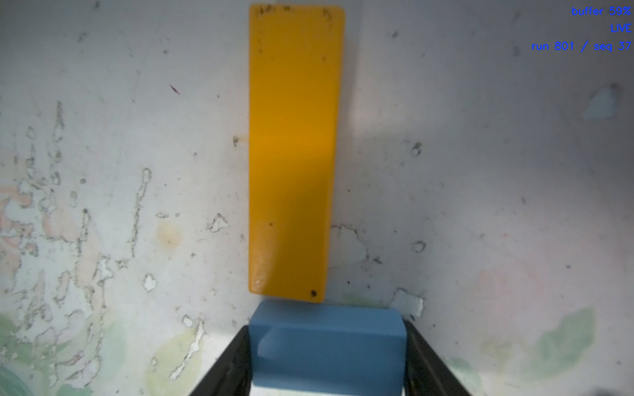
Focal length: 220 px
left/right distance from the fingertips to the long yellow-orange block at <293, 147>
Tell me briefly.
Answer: Roughly 0.9 centimeters to the left.
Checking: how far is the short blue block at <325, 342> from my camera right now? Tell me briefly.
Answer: Maybe 8.0 centimeters.
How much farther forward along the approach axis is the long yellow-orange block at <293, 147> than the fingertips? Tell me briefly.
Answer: 0.9 centimeters along the approach axis.
